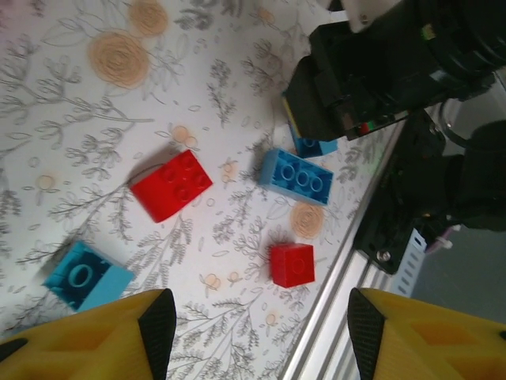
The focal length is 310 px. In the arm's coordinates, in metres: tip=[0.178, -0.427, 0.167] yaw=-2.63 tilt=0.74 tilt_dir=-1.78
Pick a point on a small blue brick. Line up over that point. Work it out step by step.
Small blue brick: at (287, 174)
Where the gripper would land: (155, 253)
Offset right in the picture ≈ 0.104 m
Offset up in the picture ≈ 0.060 m
Picture right, in the arm's axes = (cos(yaw), sin(yaw)) = (cos(-2.63), sin(-2.63)) = (-0.872, -0.490)
Picture up, in the arm's axes = (-sin(yaw), cos(yaw)) = (0.490, -0.872)
Move = offset right · picture right + offset up · picture up = 0.104 · (-0.872, -0.490) + 0.060 · (0.490, -0.872) = (-0.061, -0.103) m
Target = tip + move = (0.178, -0.427) + (-0.061, -0.103) = (0.117, -0.530) m
Length of the move = √((-0.061)² + (-0.103)²) = 0.120 m
Lined up already (within 0.02 m)? 0.120 ≥ 0.02, so no
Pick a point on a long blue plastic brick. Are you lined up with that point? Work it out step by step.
Long blue plastic brick: at (308, 148)
Where the gripper would land: (155, 253)
Offset right in the picture ≈ 0.132 m
Offset up in the picture ≈ 0.085 m
Picture right, in the arm's axes = (cos(yaw), sin(yaw)) = (cos(-2.63), sin(-2.63)) = (-0.872, -0.490)
Picture up, in the arm's axes = (-sin(yaw), cos(yaw)) = (0.490, -0.872)
Move = offset right · picture right + offset up · picture up = 0.132 · (-0.872, -0.490) + 0.085 · (0.490, -0.872) = (-0.073, -0.139) m
Target = tip + move = (0.178, -0.427) + (-0.073, -0.139) = (0.105, -0.566) m
Length of the move = √((-0.073)² + (-0.139)²) = 0.157 m
Lined up (within 0.02 m)? 0.157 ≥ 0.02, so no
